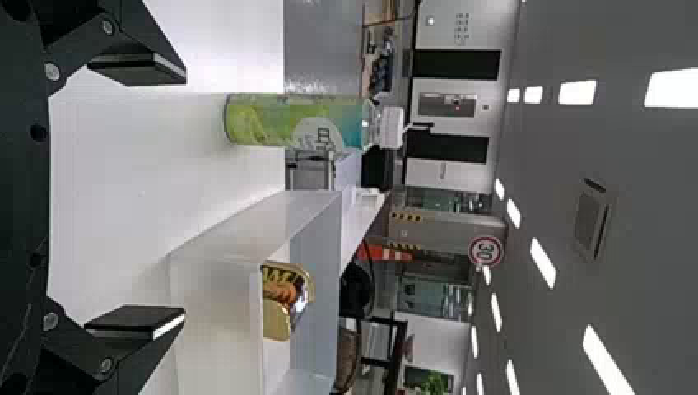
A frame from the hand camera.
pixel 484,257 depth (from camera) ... 15 feet
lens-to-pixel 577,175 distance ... 14 feet
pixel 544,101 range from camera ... 18 feet
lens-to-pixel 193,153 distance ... 1 foot
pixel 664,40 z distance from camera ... 9 feet
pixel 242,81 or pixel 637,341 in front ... pixel 242,81
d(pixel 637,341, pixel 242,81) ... 12 feet
